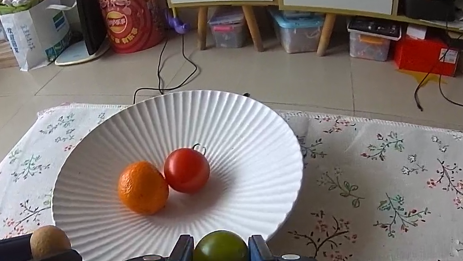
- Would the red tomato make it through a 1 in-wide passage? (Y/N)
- N
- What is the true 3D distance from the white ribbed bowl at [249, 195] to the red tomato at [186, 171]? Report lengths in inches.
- approx 2.1 in
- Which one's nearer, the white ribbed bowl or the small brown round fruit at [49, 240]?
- The small brown round fruit, by the look of it.
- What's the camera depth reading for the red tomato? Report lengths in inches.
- 10.6 in, roughly.
